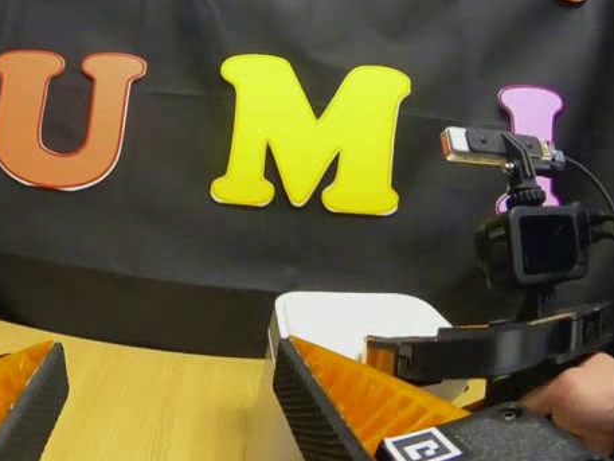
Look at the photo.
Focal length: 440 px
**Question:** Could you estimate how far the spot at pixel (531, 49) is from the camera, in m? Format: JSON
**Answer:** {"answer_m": 0.714}

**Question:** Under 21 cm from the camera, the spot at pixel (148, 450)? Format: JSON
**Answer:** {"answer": false}

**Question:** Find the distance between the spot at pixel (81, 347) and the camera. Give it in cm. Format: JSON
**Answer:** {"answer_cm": 64.8}

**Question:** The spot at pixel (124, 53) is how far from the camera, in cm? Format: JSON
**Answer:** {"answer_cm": 60.9}

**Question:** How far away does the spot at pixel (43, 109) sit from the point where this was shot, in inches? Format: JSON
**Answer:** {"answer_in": 23.6}

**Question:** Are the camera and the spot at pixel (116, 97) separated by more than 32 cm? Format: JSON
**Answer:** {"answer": true}

